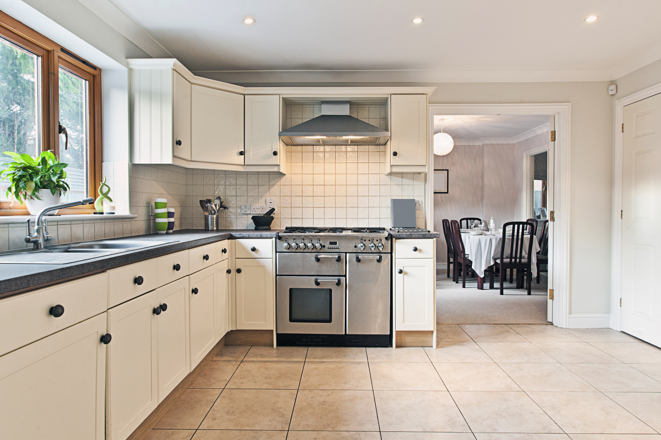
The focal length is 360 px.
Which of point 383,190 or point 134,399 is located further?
point 383,190

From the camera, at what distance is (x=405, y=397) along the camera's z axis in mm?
2104

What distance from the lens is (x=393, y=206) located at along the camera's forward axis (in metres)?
3.46

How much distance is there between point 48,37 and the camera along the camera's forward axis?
2088 millimetres

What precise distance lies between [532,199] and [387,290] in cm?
487

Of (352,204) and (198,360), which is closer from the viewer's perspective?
(198,360)

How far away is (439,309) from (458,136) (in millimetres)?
3828

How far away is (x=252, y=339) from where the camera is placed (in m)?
2.93

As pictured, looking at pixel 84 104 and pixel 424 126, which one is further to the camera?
pixel 424 126

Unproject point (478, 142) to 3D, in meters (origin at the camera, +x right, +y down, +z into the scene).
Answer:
(2.84, -1.48, 6.93)

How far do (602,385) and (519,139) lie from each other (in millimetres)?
5378

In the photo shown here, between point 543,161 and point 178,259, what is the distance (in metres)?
6.52

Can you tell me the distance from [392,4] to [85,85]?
7.00ft

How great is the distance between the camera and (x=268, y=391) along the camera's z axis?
216 cm

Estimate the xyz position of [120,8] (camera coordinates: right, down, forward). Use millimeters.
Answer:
(-1380, -1391, 2367)

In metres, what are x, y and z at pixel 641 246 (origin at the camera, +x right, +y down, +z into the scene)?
(2.66, 0.22, 3.08)

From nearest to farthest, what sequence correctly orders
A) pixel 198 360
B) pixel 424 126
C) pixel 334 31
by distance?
pixel 198 360, pixel 334 31, pixel 424 126

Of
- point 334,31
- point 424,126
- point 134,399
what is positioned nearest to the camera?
point 134,399

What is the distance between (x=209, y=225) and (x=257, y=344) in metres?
1.16

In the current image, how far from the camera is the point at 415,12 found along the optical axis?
2412 mm

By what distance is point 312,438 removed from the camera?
1.72 metres

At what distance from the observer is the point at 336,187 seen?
351cm

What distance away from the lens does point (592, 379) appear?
7.61 ft
